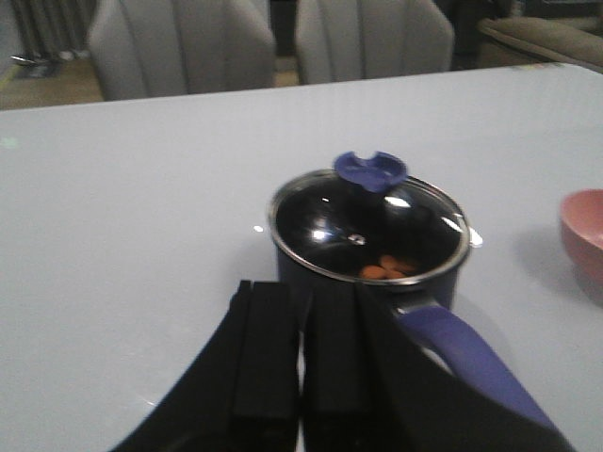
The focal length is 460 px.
**Question:** distance from camera to the pot located at (367, 268) in centimeters? Leave out the unit.
**Answer:** 34.0

**Question:** How much distance separates the camera from the spot at (138, 37) in centimeters? Leave out the unit.
**Answer:** 124.2

**Question:** In this image, which is closer: the spot at (101, 243) or the spot at (94, 385)?
**Answer:** spot at (94, 385)

**Question:** Let me know whether the spot at (413, 405) is farther from the camera than 12 cm. Write 1 for yes and 0 for no.
**Answer:** 0

**Question:** Give me the range from the camera to the spot at (131, 250). Give it in centimeters. Leave out the unit.
**Answer:** 50.2

**Question:** Looking at this photo, what's the depth of the spot at (243, 35) in centimeters? Leave out the unit.
**Answer:** 126.4

**Question:** What distance is the spot at (152, 424) from the camera at in centimeters? Leave out the unit.
**Answer:** 6.6

